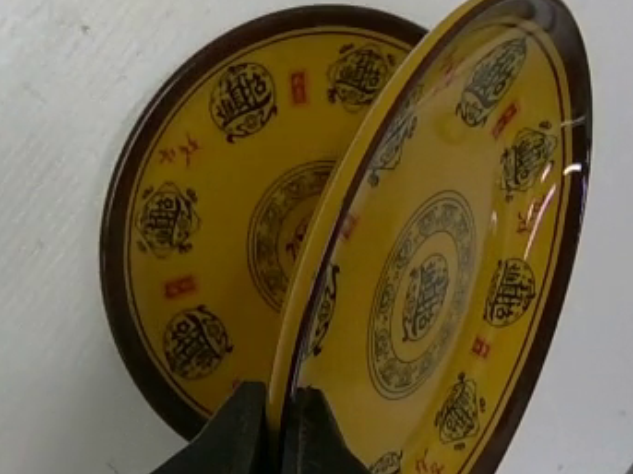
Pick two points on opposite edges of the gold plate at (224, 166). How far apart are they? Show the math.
Real span ~ 12.6 cm
Opposite edges: (140, 386), (311, 6)
Span in the image = sqrt((311 - 140)**2 + (386 - 6)**2) = 417 px
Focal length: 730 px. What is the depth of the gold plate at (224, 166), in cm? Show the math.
Distance from the camera = focal length * real span / span in the image = 730 * 12.6 / 417 = 22.1 cm
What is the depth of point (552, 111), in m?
0.200
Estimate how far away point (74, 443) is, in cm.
23.6
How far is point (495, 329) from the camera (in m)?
0.227
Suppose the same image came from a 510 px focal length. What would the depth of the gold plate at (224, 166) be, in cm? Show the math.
Distance from the camera = focal length * real span / span in the image = 510 * 12.6 / 417 = 15.4 cm
